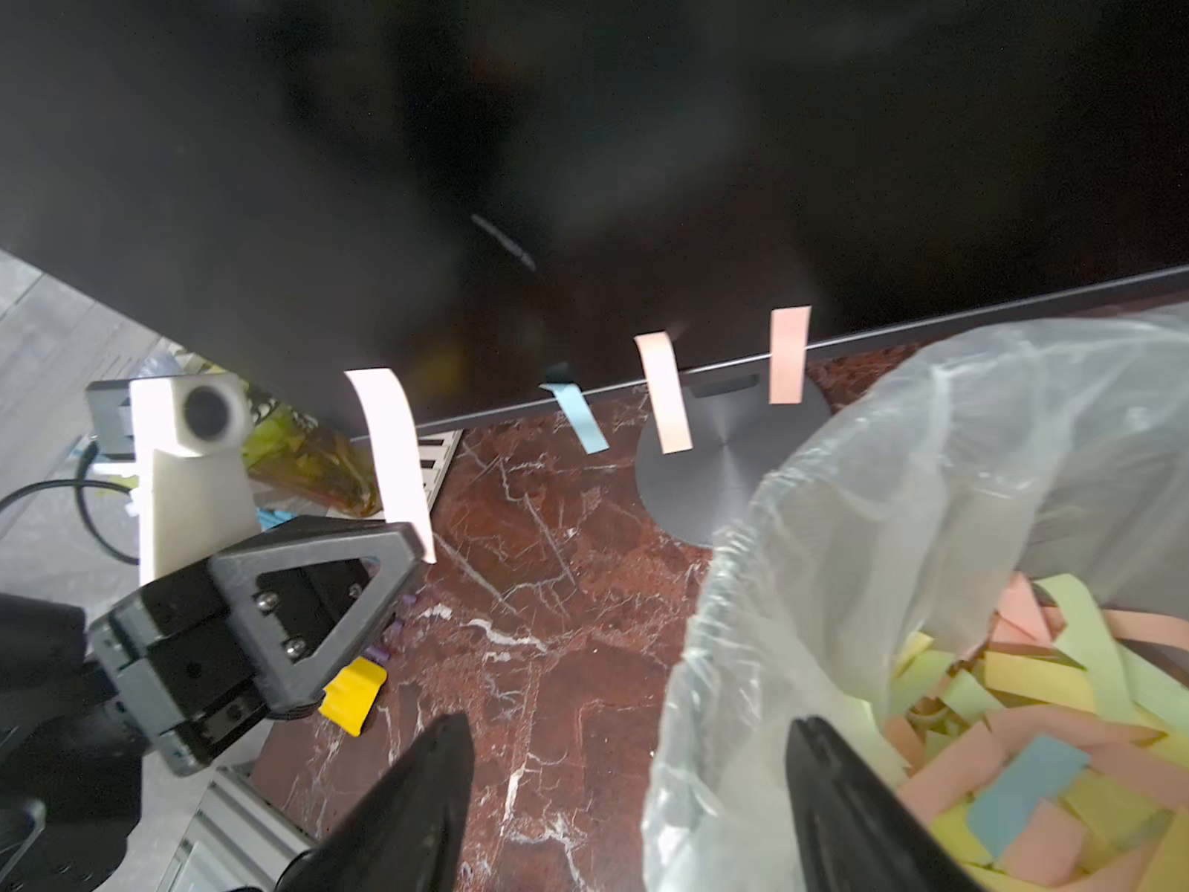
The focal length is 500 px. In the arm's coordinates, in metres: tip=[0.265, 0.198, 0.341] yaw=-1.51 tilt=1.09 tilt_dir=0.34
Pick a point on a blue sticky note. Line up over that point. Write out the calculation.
Blue sticky note: at (1045, 769)
Going straight down, the gripper lands at: (745, 755)
Offset right in the picture ≈ 0.096 m
Offset up in the picture ≈ 0.000 m
Picture right, in the arm's axes = (cos(yaw), sin(yaw)) = (cos(-1.51), sin(-1.51)) = (0.061, -0.998)
Picture up, in the arm's axes = (-sin(yaw), cos(yaw)) = (0.998, 0.061)
Move = offset right × picture right + offset up × picture up = 0.096 × (0.061, -0.998) + 0.000 × (0.998, 0.061) = (0.006, -0.096) m
New position = tip + move = (0.265, 0.198) + (0.006, -0.096) = (0.271, 0.102) m
Length of the move = √(0.006² + (-0.096)²) = 0.096 m
Lined up already (within 0.02 m)? 0.096 ≥ 0.02, so no
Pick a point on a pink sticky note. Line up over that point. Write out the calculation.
Pink sticky note: at (653, 345)
Going straight down, the gripper lands at: (745, 755)
Offset right in the picture ≈ -0.044 m
Offset up in the picture ≈ 0.207 m
Picture right, in the arm's axes = (cos(yaw), sin(yaw)) = (cos(-1.51), sin(-1.51)) = (0.061, -0.998)
Picture up, in the arm's axes = (-sin(yaw), cos(yaw)) = (0.998, 0.061)
Move = offset right × picture right + offset up × picture up = -0.044 × (0.061, -0.998) + 0.207 × (0.998, 0.061) = (0.204, 0.057) m
New position = tip + move = (0.265, 0.198) + (0.204, 0.057) = (0.469, 0.255) m
Length of the move = √(0.204² + 0.057²) = 0.212 m
Lined up already (within 0.02 m)? 0.212 ≥ 0.02, so no
